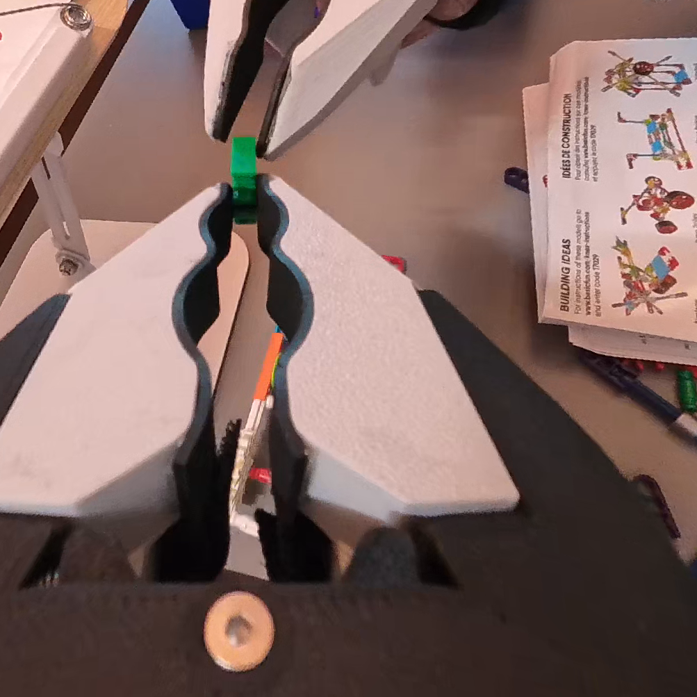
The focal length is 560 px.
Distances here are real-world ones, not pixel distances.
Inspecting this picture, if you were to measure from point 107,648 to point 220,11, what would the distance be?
0.478ft

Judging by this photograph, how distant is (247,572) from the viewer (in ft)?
0.897

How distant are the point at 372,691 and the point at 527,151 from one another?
34.1cm

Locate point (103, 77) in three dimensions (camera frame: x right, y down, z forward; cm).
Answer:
(-21.9, -24.2, 43.6)

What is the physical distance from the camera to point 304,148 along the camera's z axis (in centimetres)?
37.2

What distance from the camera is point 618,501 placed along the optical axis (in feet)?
0.246

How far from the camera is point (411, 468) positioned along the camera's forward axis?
0.073 meters

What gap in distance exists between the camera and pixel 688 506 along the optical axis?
0.272 m

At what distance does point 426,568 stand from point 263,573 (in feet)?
0.737

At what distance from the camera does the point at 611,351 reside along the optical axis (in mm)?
287

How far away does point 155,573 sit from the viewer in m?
0.270

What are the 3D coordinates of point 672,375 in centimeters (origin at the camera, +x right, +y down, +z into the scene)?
(14.1, 0.7, 29.2)

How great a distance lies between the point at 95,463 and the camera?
0.219 ft

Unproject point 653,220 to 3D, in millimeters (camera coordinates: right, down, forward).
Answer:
(143, -66, 296)

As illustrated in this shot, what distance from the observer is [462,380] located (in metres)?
0.085
